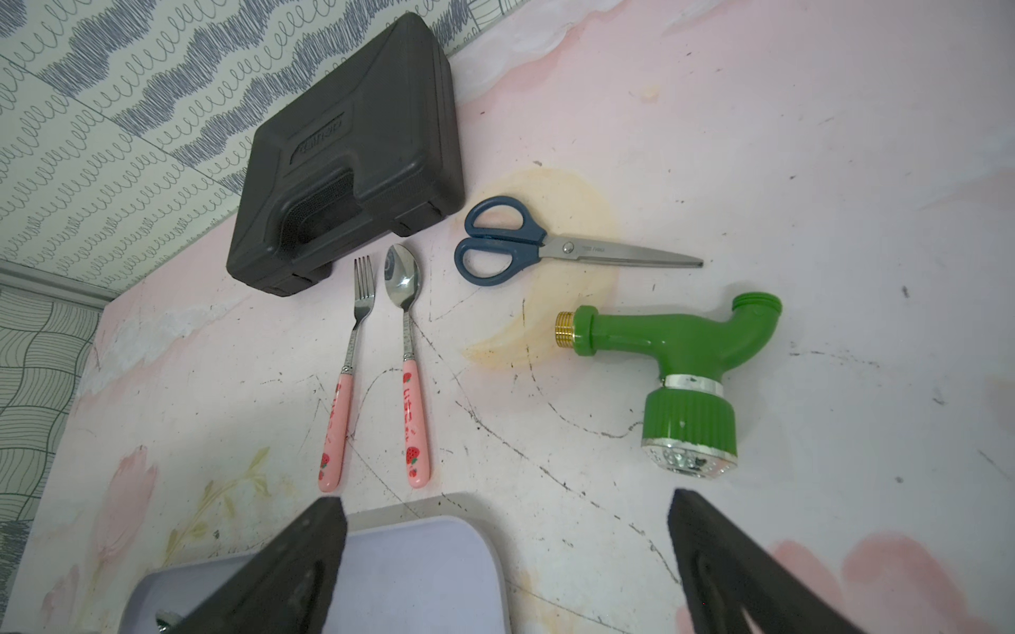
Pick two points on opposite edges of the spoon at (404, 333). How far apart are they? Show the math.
Physical size ≈ 17.4 cm
Edges: (400, 245), (413, 487)
Apparent size = √((413 − 400)² + (487 − 245)²) = 242 px
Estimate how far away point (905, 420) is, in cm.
14.7
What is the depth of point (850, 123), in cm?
19.2
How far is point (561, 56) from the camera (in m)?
0.311
